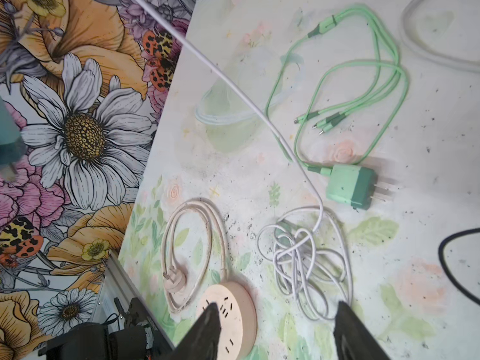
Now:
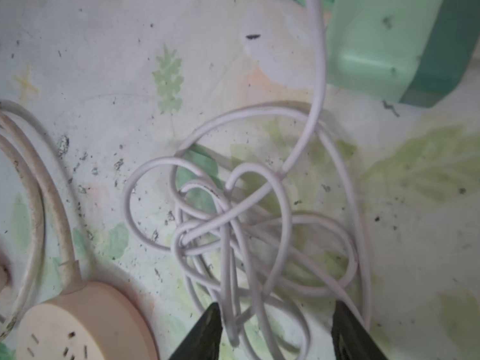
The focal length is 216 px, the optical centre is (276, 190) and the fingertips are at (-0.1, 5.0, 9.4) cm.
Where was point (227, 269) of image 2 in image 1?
[294, 271]
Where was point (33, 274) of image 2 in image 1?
[201, 277]
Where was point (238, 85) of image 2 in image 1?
[301, 198]
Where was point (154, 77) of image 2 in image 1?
[268, 193]
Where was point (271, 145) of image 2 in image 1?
[312, 221]
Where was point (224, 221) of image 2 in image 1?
[293, 249]
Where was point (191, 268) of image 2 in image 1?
[280, 270]
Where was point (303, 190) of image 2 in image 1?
[325, 239]
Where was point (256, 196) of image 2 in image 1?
[304, 240]
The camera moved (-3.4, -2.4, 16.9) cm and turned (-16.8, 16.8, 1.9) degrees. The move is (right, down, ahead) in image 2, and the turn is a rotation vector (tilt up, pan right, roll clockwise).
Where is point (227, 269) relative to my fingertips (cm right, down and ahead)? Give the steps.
In image 1: (294, 271)
Lens distortion: small, but non-square pixels can throw off triangulation
Depth by eye ≈ 9.5 cm
Right of the camera ≈ -2.2 cm
Down from the camera ≈ 3.2 cm
Offset = (right, down, depth) − fingertips = (-2.2, 3.2, 9.5) − (-0.1, 5.0, 9.4) = (-2.1, -1.8, 0.1) cm
Between the fingers? maybe
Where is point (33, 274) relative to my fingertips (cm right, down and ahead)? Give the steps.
In image 1: (201, 277)
Lens distortion: small
Corrected for the turn = (201, 277) rotated by (16.8, -16.8, -1.9) degrees = (131, 220)
Parallax in x = 131 − 33 = 98 px
Pixels from centre = 131 − 276 = -145 px
Depth = (focal length × move right − pixels from centre × move ahead) ÷ parallax = (216 × (-3.4) − (-145) × 16.9) ÷ 98 = (-734.4 − (-2450.5)) ÷ 98 = 1716.1 ÷ 98 = 17.5 cm
Right of the camera ≈ -19.9 cm
Down from the camera ≈ 6.4 cm
Offset = (right, down, depth) − fingertips = (-19.9, 6.4, 17.5) − (-0.1, 5.0, 9.4) = (-19.8, 1.4, 8.1) cm
Between the fingers? no
